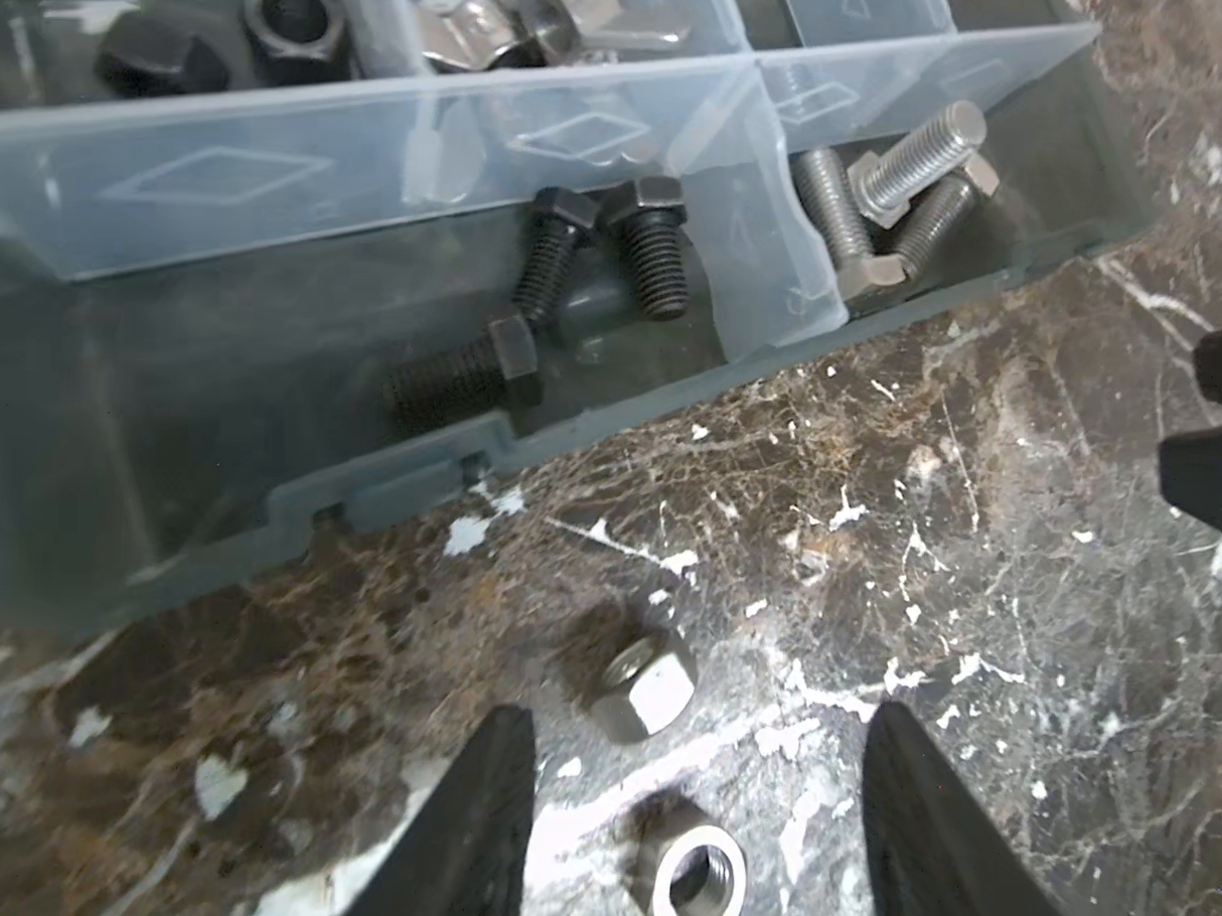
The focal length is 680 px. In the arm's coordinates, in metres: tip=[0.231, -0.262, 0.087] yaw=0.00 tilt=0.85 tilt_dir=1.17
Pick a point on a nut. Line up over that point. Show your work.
Nut: pixel (700, 882)
Spot straight below the gripper: (552, 684)
Error right in the image ≈ 0.039 m
Error up in the image ≈ -0.044 m
Image right, in the arm's axes = (cos(yaw), sin(yaw)) = (cos(0.00), sin(0.00)) = (1.000, 0.000)
Image up, in the arm's axes = (-sin(yaw), cos(yaw)) = (0.000, 1.000)
Move = error right × image right + error up × image up = 0.039 × (1.000, 0.000) + (-0.044) × (0.000, 1.000) = (0.039, -0.044) m
New position = tip + move = (0.231, -0.262) + (0.039, -0.044) = (0.270, -0.306) m
Distance to move = √(0.039² + (-0.044)²) = 0.059 m
Lined up before moving (within 0.02 m)? 0.059 ≥ 0.02, so no
